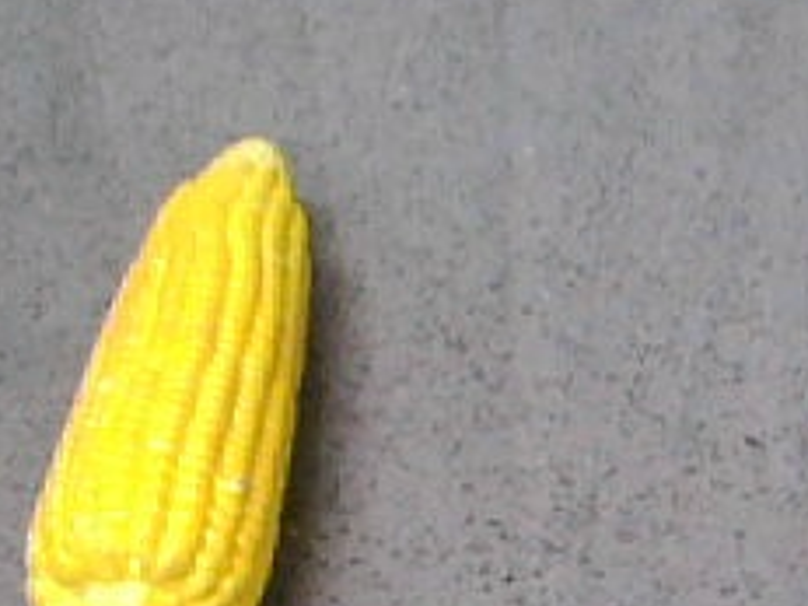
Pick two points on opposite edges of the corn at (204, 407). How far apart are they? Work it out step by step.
Physical span ≈ 4.7 cm
Edge pixels: (86, 378), (293, 430)
Apparent span = sqrt((293 - 86)^2 + (430 - 378)^2) = 213 px
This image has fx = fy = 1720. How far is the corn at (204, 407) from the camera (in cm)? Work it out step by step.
Distance from the camera = focal length * physical span / apparent span = 1720 * 4.7 / 213 = 38.0 cm
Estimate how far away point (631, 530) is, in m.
0.416
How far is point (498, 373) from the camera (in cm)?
45.9
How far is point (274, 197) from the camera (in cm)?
45.4
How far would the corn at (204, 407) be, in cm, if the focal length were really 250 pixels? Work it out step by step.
Distance from the camera = focal length * physical span / apparent span = 250 * 4.7 / 213 = 5.5 cm
